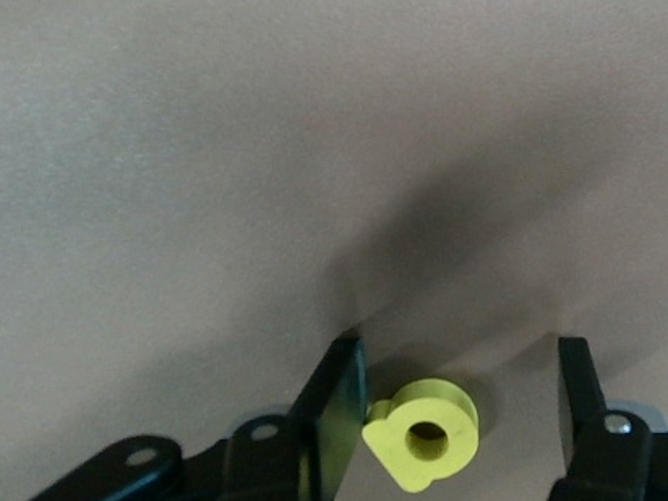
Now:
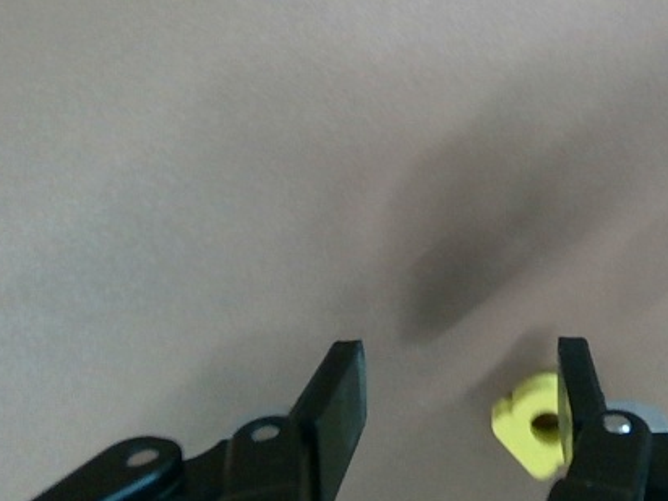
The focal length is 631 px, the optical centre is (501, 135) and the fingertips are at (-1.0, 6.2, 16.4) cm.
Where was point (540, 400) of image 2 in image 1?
[421, 407]
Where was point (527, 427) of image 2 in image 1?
[402, 436]
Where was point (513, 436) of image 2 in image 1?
[384, 445]
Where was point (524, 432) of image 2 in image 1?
[398, 441]
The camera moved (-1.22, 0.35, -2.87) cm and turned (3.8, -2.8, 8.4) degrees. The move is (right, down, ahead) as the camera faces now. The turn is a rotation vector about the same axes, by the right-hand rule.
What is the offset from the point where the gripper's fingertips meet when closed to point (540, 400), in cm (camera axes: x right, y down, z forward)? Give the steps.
Same point in image 1: (421, 407)
Lens distortion: small
With the camera's turn undone = (421, 407) rotated by (-3.8, 2.8, -8.4) degrees = (495, 464)
Parallax in y = 464 − 400 = 64 px
Pixels from centre = 464 − 135 = 329 px
Depth = (focal length × move down − pixels from centre × move ahead) / parallax = (631 × 0.35 − 329 × (-2.87)) / 64 = (220.85 − (-944.23)) / 64 = 1165.08 / 64 = 18.2 cm
Right of the camera = (x − centre x) × depth / focal length = (540 − 501) × 18.2 / 631 = 1.1 cm
Down from the camera = (y − centre y) × depth / focal length = (400 − 135) × 18.2 / 631 = 7.6 cm
From the fingertips = (right, down, depth) − fingertips = (1.1, 7.6, 18.2) − (-1.0, 6.2, 16.4) = (2.1, 1.4, 1.8) cm
Between the fingers? no
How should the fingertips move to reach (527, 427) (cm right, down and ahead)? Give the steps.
Same point in image 1: (402, 436)
Lens distortion: small
With the camera's turn undone = (402, 436) rotated by (-3.8, 2.8, -8.4) degrees = (480, 497)
Parallax in y = 497 − 427 = 70 px
Pixels from centre = 497 − 135 = 362 px
Depth = (focal length × move down − pixels from centre × move ahead) / parallax = (631 × 0.35 − 362 × (-2.87)) / 70 = (220.85 − (-1038.94)) / 70 = 1259.79 / 70 = 18.0 cm
Right of the camera = (x − centre x) × depth / focal length = (527 − 501) × 18.0 / 631 = 0.7 cm
Down from the camera = (y − centre y) × depth / focal length = (427 − 135) × 18.0 / 631 = 8.3 cm
From the fingertips = (right, down, depth) − fingertips = (0.7, 8.3, 18.0) − (-1.0, 6.2, 16.4) = (1.7, 2.1, 1.6) cm
Between the fingers? no
